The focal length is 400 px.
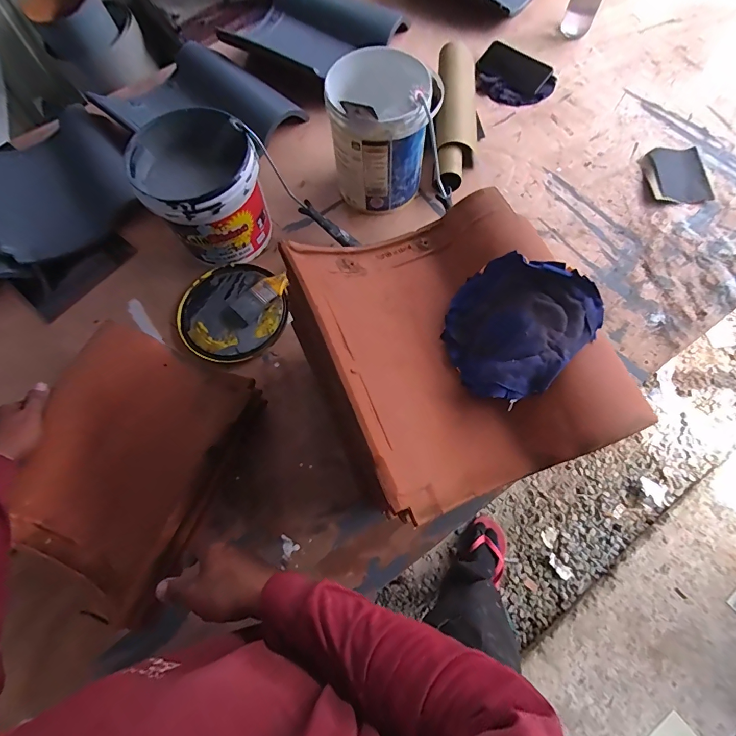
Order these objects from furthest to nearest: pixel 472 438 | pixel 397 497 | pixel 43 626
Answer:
pixel 43 626 > pixel 472 438 > pixel 397 497

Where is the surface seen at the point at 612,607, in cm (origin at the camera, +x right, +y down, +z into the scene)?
(70.7, 69.2, 114.5)

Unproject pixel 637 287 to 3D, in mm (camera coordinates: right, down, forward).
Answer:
(489, -146, 725)

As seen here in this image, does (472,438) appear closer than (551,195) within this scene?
Yes

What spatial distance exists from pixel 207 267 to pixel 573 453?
0.681m

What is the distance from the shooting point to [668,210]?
782 mm

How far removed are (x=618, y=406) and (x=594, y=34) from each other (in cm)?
102.8

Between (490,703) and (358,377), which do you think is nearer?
(490,703)

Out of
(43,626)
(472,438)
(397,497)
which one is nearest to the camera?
(397,497)

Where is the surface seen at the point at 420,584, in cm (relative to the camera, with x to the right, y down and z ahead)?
(16.6, 68.5, 125.7)

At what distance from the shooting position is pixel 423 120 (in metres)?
0.644

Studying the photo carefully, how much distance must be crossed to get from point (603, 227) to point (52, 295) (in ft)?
3.517

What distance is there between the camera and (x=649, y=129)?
853 mm

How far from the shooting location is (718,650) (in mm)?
1085

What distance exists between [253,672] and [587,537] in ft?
4.274

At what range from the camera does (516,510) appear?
132.3cm

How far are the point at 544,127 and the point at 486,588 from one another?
971 mm

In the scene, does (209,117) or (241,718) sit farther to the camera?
(209,117)

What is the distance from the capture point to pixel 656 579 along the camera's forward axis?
1.174 m

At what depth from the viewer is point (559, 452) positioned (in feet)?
1.343

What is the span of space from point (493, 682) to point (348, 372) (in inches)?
10.54

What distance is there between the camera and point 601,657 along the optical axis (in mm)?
1098

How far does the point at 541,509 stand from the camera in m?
1.319
